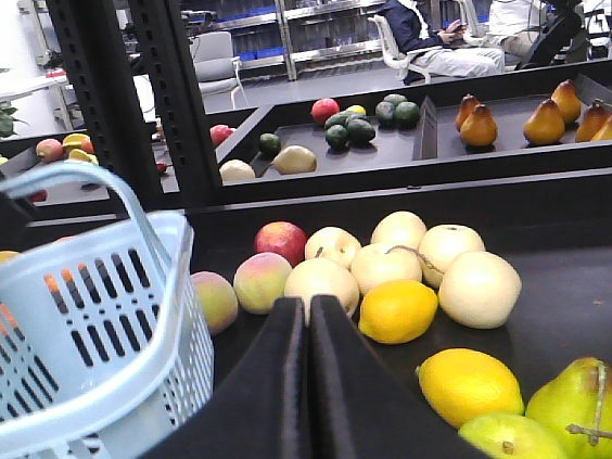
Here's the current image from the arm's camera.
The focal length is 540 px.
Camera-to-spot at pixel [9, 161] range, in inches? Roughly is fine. 63 in
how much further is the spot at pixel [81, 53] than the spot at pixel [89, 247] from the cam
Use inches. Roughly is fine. 13 in
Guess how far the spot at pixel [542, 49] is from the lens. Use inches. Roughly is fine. 89 in
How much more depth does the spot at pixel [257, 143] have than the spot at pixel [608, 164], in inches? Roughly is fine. 21 in
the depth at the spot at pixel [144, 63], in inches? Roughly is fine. 32 in
